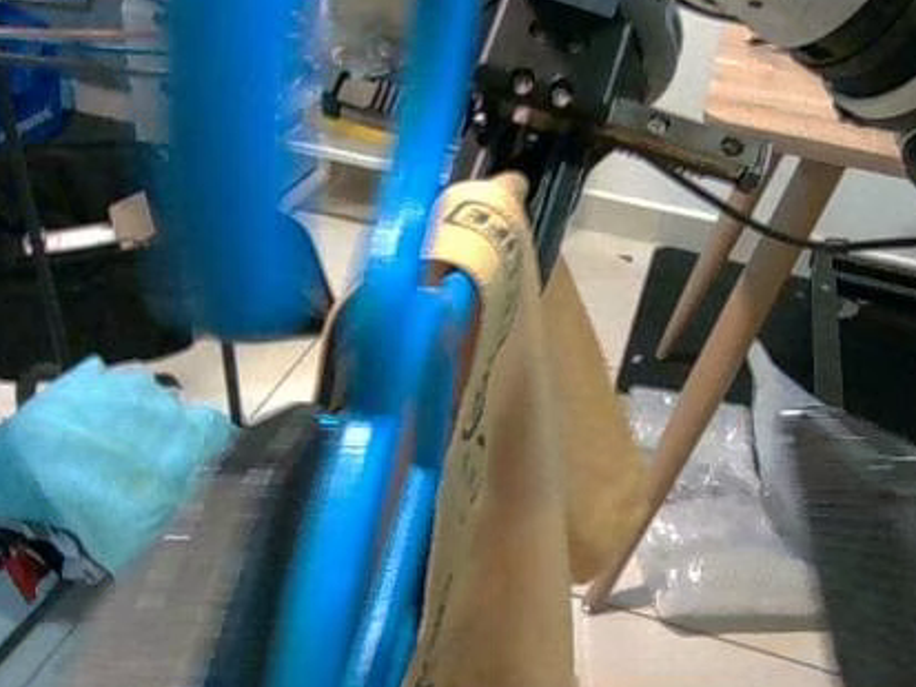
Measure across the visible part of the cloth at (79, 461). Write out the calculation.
True size ≈ 18.4 cm
Edge pixels: (56, 537), (108, 370)
Size in the image = √((108 − 56)² + (537 − 370)²) = 175 px
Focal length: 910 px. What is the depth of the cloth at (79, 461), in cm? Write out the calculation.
Depth = focal length × true size / size in the image = 910 × 18.4 / 175 = 95.7 cm
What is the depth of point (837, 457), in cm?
9.7
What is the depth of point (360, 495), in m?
0.085
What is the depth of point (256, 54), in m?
0.067
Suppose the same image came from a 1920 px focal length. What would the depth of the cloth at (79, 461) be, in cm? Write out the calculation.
Depth = focal length × true size / size in the image = 1920 × 18.4 / 175 = 201.9 cm
